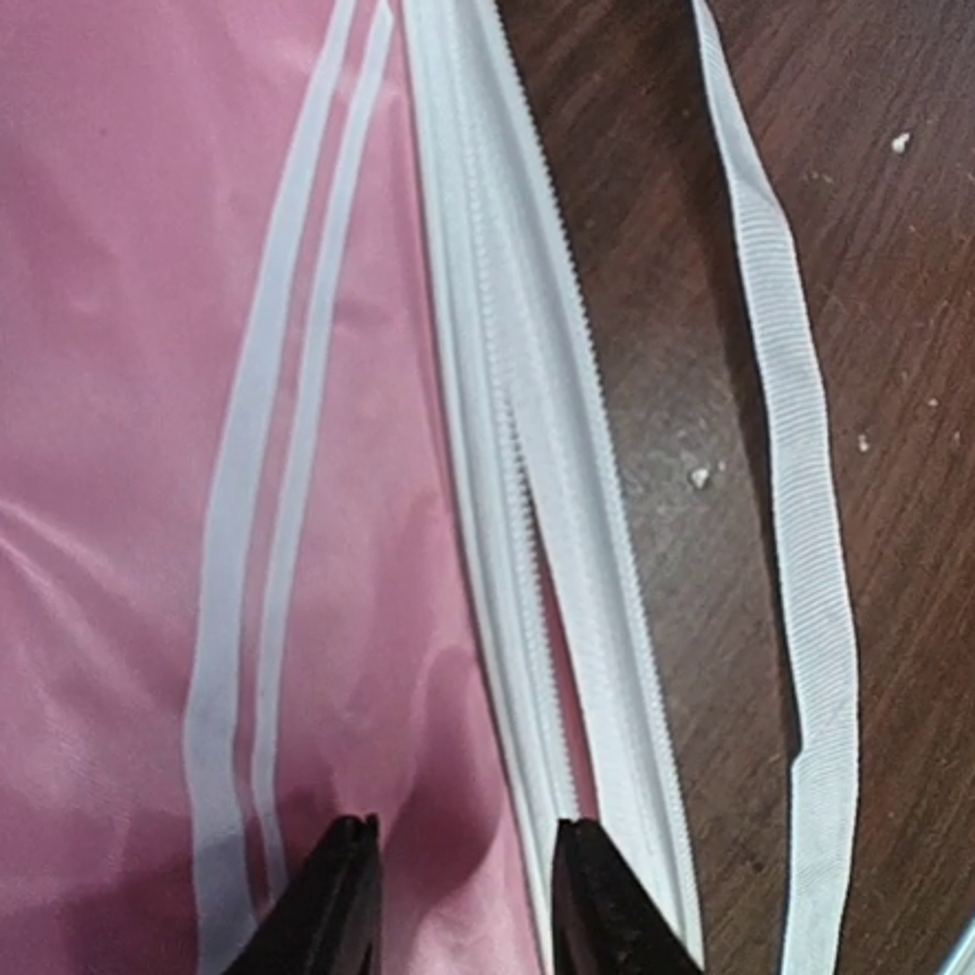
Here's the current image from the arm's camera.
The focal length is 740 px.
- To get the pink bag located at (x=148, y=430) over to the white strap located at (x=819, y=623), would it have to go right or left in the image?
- right
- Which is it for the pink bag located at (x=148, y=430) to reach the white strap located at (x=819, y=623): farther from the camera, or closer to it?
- farther
